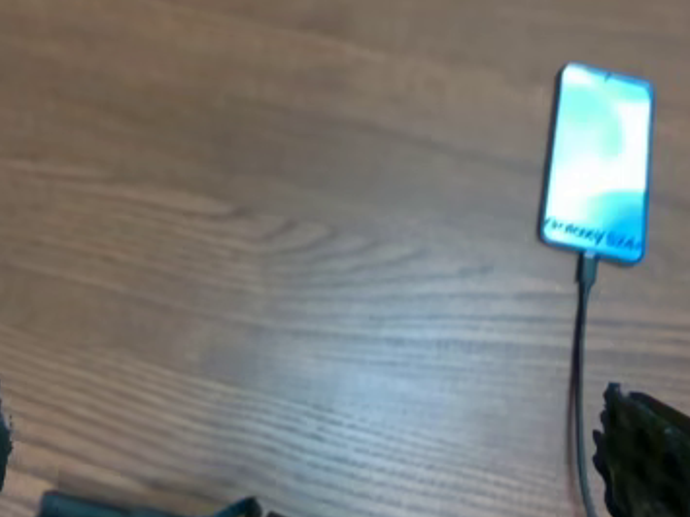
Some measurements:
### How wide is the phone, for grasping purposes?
3.0 inches.

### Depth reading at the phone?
18.4 inches.

